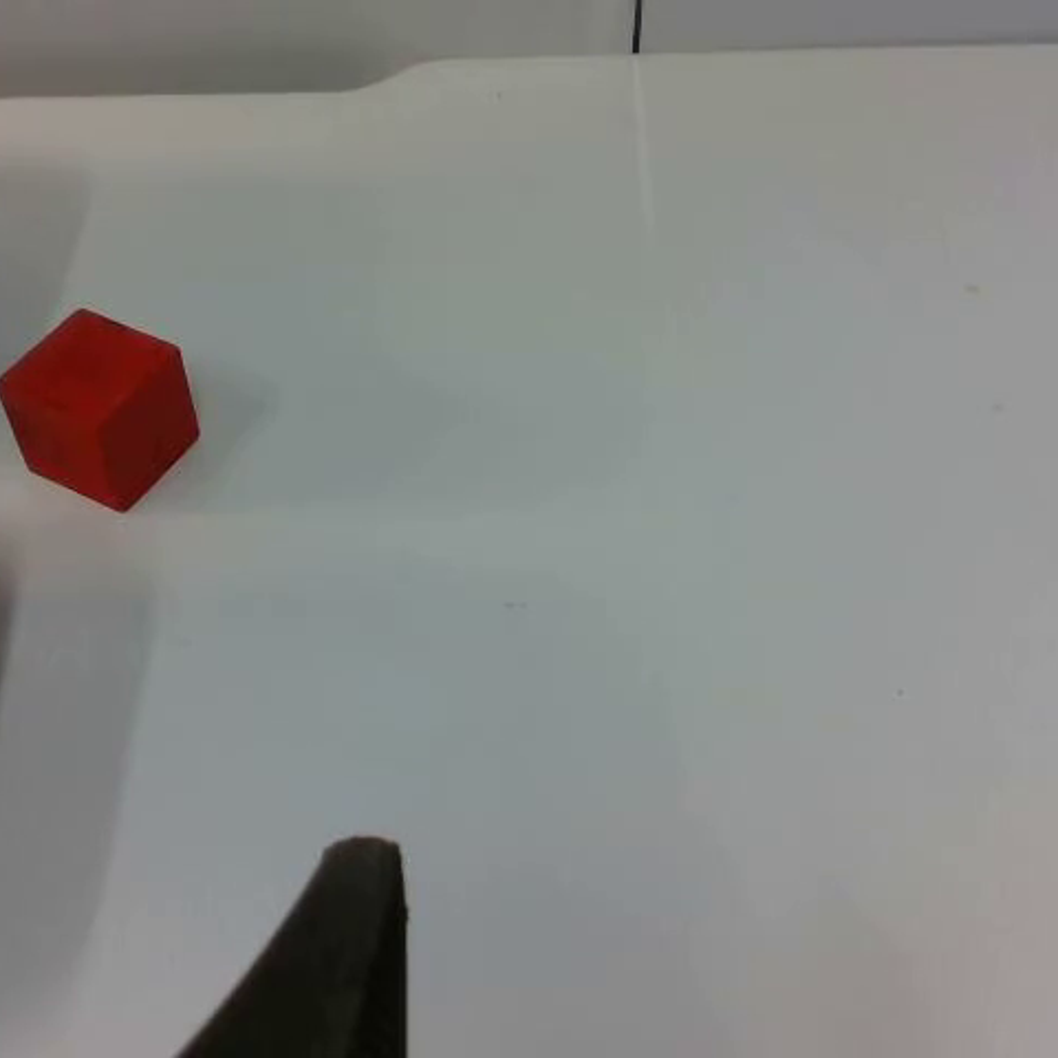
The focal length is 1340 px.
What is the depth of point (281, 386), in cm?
56.9
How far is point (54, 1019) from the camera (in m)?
0.397
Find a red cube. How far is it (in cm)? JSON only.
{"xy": [100, 408], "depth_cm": 49.5}
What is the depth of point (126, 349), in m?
0.516
